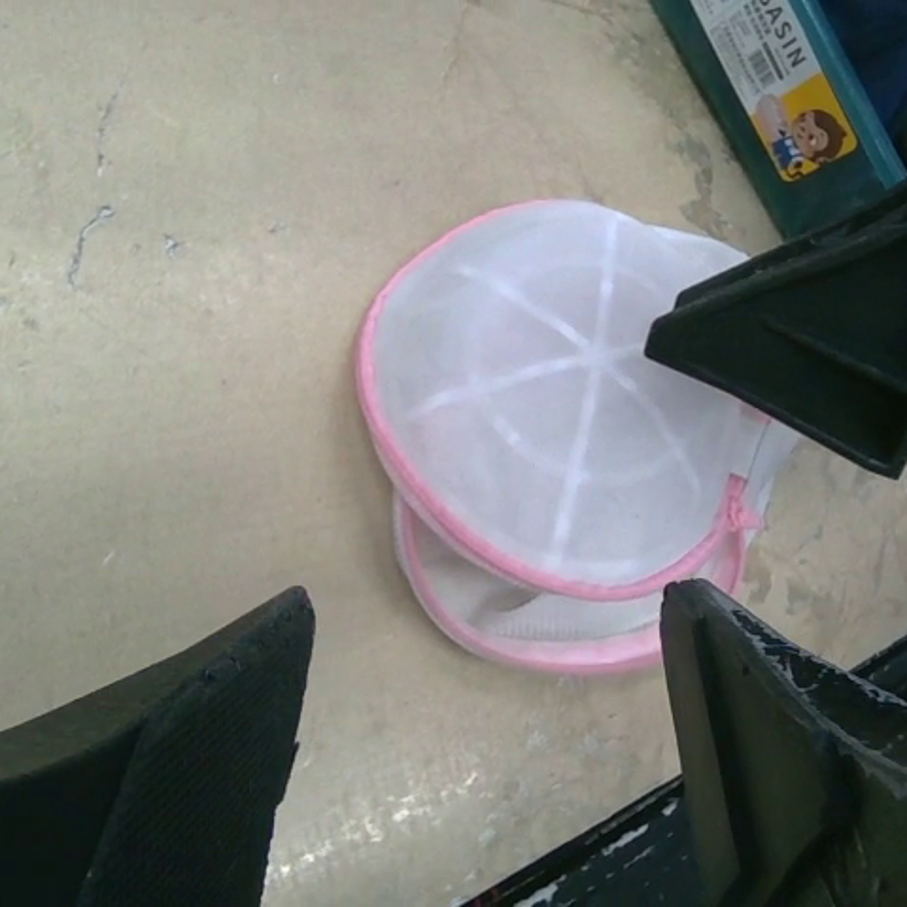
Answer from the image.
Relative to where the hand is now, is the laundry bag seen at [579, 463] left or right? Easy: right.
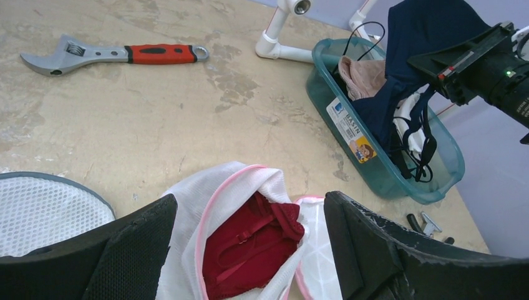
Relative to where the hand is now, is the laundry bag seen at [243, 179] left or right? Easy: left.
